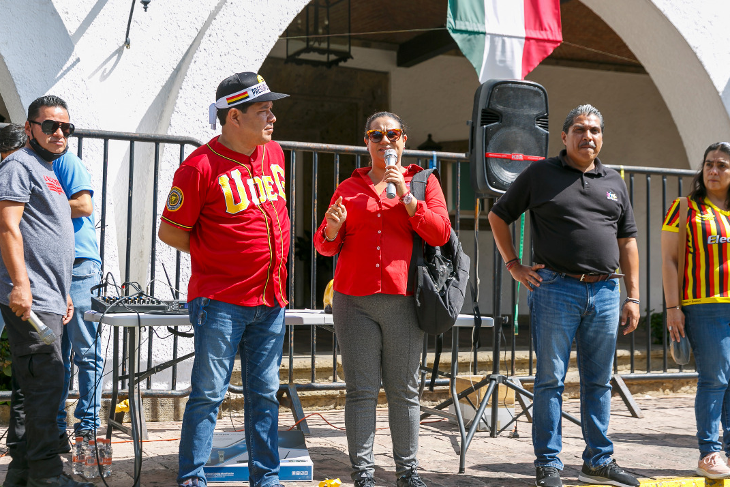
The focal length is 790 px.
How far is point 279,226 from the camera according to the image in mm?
3660

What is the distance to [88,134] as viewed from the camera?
17.1 feet

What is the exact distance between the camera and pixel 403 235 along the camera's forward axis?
3.72 metres

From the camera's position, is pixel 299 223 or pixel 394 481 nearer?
pixel 394 481

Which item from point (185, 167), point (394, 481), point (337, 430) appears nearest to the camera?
point (185, 167)

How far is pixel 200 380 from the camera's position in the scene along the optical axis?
3.48 m

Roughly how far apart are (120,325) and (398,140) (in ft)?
5.30

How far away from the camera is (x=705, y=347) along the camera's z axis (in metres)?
4.22

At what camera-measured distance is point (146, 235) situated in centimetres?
596

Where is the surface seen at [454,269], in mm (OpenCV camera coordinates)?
(440, 128, 3850)

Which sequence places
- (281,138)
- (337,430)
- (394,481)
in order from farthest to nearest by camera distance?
(281,138), (337,430), (394,481)

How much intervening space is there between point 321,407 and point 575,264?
3.14 m

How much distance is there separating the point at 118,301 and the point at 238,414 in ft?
7.55

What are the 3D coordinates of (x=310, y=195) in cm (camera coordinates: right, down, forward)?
(-81, -71, 1176)

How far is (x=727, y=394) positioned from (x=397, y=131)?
2.37m

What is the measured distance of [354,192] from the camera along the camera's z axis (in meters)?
3.78

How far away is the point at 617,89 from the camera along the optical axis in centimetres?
1192

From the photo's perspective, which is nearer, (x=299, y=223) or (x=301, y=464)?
(x=301, y=464)

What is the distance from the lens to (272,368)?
12.1ft

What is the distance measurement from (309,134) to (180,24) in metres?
5.32

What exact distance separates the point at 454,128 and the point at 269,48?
5.64 m

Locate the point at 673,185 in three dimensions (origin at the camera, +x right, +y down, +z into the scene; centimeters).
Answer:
(464, -87, 1178)
